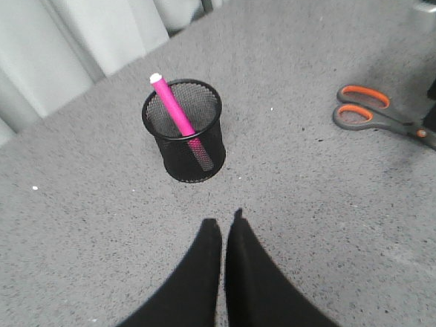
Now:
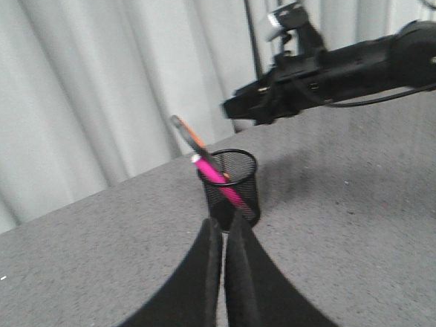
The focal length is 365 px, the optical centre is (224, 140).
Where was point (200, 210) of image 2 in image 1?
[144, 158]
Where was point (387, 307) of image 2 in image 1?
[369, 256]
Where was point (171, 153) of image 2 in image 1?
[90, 75]
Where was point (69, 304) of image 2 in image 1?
[1, 310]
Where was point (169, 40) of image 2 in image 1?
out of view
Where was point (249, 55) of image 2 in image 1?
out of view
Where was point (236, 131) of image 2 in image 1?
[170, 35]
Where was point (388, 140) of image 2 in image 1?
[351, 35]
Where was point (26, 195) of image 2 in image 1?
out of view
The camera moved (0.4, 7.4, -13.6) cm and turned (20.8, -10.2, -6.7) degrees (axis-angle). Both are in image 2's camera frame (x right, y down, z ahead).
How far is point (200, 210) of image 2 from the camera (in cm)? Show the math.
Same point in image 1: (144, 158)
Lens distortion: small
Without the rotation = (144, 158) rotated by (-20.8, 10.2, 6.7) degrees = (197, 291)
Disparity in y = 291 − 210 = 81 px
Pixels from centre = 291 − 140 = 151 px
Depth = (focal length × move down − pixels from centre × move ahead) ÷ disparity = (365 × 7.4 − 151 × (-13.6)) ÷ 81 = (2701 − (-2053.6)) ÷ 81 = 4754.6 ÷ 81 = 58.7 cm
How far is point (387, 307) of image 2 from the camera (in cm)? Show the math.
Same point in image 1: (369, 256)
Lens distortion: small
Without the rotation = (369, 256) rotated by (-20.8, 10.2, 6.7) degrees = (470, 483)
Disparity in y = 483 − 307 = 176 px
Pixels from centre = 483 − 140 = 343 px
Depth = (focal length × move down − pixels from centre × move ahead) ÷ disparity = (365 × 7.4 − 343 × (-13.6)) ÷ 176 = (2701 − (-4664.8)) ÷ 176 = 7365.8 ÷ 176 = 41.9 cm
